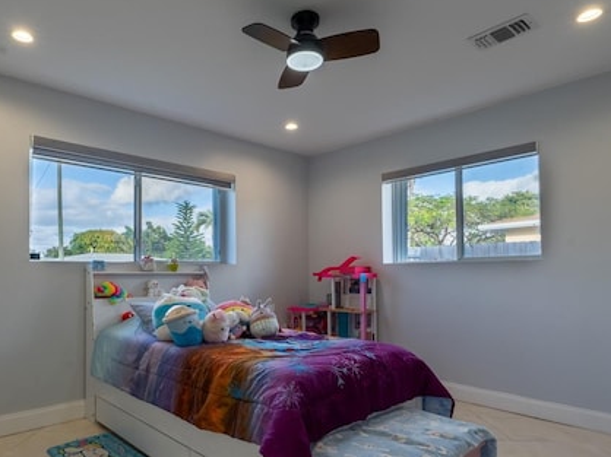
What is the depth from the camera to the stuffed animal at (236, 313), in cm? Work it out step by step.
Opposite edges: (235, 299), (235, 338)
Real span across the line of sight ≈ 27.1 cm
Span in the image = 338 - 299 = 39 px
Focal length ≈ 400 px
Depth = focal length · real span / span in the image = 400 · 27.1 / 39 = 277.9 cm
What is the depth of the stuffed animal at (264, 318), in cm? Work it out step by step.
Opposite edges: (267, 298), (267, 337)
Real span across the line of sight ≈ 27.0 cm
Span in the image = 337 - 298 = 39 px
Depth = focal length · real span / span in the image = 400 · 27.0 / 39 = 276.9 cm
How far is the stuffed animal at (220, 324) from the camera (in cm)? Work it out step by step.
Opposite edges: (201, 326), (237, 326)
Real span across the line of sight ≈ 21.7 cm
Span in the image = 237 - 201 = 36 px
Depth = focal length · real span / span in the image = 400 · 21.7 / 36 = 241.1 cm
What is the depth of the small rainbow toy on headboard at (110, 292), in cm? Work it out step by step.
Opposite edges: (93, 287), (126, 297)
Real span across the line of sight ≈ 27.2 cm
Span in the image = √((126 - 93)² + (297 - 287)²) = 34 px
Depth = focal length · real span / span in the image = 400 · 27.2 / 34 = 320.0 cm
